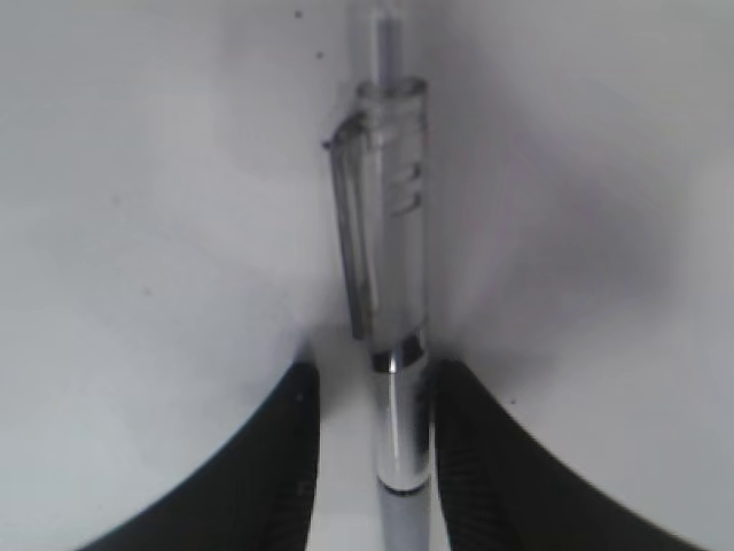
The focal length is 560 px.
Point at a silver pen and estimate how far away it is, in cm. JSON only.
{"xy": [379, 146], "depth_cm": 8.5}
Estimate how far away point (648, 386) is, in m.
0.12
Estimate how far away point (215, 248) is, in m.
0.10
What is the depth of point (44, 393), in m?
0.12
